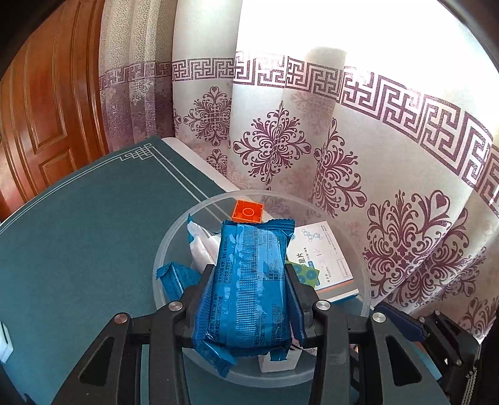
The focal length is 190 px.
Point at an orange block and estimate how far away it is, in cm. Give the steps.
Pixel: (248, 211)
Edge pixels: (233, 210), (262, 212)
Span in the image = sqrt((262 - 233)**2 + (212 - 210)**2) = 29 px
True span ~ 3.3 cm
Depth = focal length * true span / span in the image = 190 * 3.3 / 29 = 21.6 cm
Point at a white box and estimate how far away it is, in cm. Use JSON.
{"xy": [321, 255], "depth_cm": 19.6}
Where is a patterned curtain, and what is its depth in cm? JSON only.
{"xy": [343, 140], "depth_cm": 18.2}
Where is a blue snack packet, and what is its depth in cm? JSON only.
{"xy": [253, 246], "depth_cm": 11.8}
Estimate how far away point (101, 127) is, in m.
0.591
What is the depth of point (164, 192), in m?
0.279
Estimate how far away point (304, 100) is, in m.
0.243
